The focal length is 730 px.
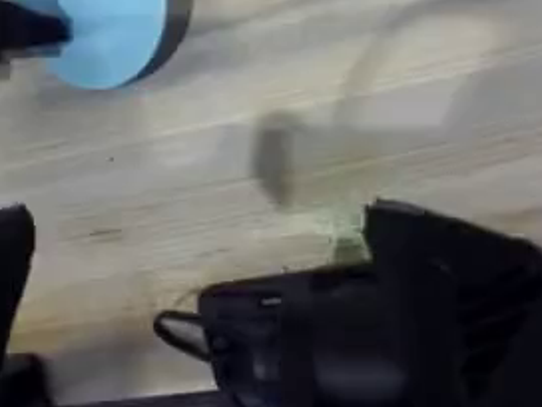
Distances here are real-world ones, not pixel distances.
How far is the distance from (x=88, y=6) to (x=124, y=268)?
16.6 cm

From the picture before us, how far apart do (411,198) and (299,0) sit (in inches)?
5.16

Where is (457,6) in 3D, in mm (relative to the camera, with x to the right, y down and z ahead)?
(101, -108, 409)

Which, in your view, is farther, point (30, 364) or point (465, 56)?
point (30, 364)

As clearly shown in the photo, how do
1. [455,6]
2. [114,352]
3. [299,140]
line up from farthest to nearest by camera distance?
[114,352]
[299,140]
[455,6]

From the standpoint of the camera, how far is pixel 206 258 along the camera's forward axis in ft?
1.502

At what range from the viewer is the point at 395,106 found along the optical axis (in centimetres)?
42.4

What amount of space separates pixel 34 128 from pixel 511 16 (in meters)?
0.291

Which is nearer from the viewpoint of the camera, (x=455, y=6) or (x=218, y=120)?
(x=455, y=6)

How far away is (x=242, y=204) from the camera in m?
0.448

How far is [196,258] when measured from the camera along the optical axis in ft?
1.505

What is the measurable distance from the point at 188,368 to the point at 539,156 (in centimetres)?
24.7

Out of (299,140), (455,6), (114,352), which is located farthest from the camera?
(114,352)

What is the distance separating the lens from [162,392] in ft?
1.571

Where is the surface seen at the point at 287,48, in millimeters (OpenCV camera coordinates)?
(9, -91, 426)

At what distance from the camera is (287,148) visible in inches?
17.23

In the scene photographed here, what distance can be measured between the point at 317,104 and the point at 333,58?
2.8cm

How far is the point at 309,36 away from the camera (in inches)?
16.65

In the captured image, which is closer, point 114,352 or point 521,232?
point 521,232

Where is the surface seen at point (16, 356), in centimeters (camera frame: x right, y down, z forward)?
(-17.4, 10.4, 48.8)

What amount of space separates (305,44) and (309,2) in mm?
24

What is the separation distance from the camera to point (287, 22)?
0.423 m

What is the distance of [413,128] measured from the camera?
0.425 m
